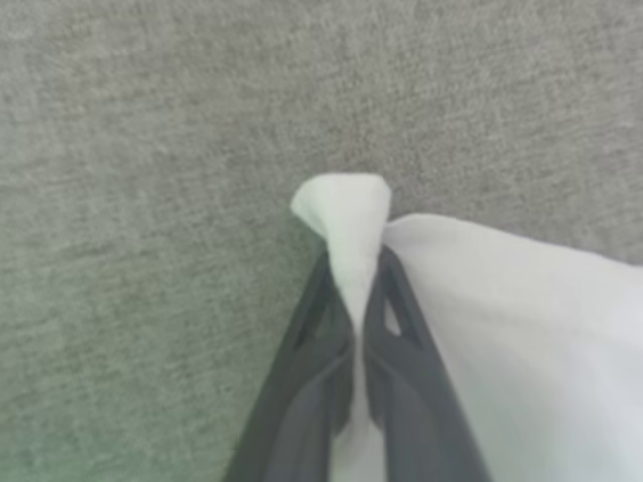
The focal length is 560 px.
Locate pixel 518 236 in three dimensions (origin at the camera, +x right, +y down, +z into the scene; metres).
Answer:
(0.033, -0.001, 0.090)

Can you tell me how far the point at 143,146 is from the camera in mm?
85

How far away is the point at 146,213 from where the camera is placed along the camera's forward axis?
86mm

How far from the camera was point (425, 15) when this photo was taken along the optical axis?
0.278ft

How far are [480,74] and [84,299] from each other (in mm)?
70

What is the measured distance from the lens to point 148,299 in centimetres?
8.8

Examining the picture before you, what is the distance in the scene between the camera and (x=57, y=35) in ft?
0.272

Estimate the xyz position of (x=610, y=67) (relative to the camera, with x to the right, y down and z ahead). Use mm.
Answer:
(48, -29, 87)

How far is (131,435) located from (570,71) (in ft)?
0.298

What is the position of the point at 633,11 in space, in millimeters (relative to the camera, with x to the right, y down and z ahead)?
(51, -38, 86)

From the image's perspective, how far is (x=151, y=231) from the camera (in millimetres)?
87

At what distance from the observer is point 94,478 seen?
91mm

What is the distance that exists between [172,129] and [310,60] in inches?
0.90

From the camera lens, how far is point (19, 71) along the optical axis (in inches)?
3.28

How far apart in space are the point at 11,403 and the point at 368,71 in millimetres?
74

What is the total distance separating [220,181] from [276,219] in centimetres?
1.0

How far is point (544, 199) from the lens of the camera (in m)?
0.089

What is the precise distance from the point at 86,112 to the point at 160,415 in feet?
0.155
